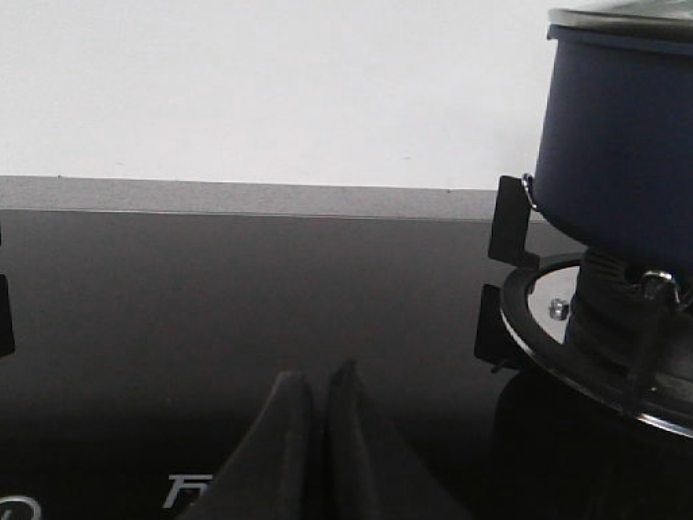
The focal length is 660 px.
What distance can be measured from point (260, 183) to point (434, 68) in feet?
0.56

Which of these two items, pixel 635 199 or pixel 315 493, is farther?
pixel 635 199

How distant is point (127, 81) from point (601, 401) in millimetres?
409

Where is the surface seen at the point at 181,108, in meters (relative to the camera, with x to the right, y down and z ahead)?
(-0.132, -0.121, 0.525)

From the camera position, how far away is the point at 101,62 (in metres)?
0.50

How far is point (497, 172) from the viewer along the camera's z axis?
22.64 inches

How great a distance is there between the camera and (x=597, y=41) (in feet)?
0.82

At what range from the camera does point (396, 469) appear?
85 mm

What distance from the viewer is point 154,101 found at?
52.0cm

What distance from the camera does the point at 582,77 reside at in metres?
0.27

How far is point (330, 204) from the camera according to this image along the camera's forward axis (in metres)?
0.52

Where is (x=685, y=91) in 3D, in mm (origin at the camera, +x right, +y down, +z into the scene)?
(115, -58, 231)

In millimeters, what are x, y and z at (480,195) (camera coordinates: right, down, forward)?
(111, -54, 557)

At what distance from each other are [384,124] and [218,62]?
0.14 m

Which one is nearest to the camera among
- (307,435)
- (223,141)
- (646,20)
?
(307,435)

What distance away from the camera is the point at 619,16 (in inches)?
9.51

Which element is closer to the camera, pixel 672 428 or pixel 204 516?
pixel 204 516

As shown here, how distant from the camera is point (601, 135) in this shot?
26.1 centimetres

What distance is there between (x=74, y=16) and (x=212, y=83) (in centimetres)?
11.1

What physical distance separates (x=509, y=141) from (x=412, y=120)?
86 mm

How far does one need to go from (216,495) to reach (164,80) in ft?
1.59

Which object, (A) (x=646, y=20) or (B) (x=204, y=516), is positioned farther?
(A) (x=646, y=20)

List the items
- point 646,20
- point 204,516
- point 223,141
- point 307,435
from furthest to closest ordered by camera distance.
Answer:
point 223,141 > point 646,20 > point 307,435 > point 204,516
